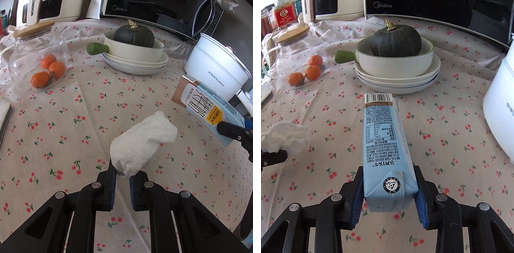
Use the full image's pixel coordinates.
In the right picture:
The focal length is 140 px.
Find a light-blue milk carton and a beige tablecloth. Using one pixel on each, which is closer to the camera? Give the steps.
Light-blue milk carton: at (387, 148), depth ≈ 10.8 cm
Beige tablecloth: at (457, 140), depth ≈ 20.9 cm
Comparison: 10.8 < 20.9
Closer to the camera: light-blue milk carton
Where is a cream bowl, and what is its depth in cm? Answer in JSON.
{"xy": [395, 64], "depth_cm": 20.9}
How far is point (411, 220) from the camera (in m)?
0.141
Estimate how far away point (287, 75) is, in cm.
29.1
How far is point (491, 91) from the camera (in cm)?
19.3
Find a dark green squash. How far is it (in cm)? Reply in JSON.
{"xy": [396, 41], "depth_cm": 21.1}
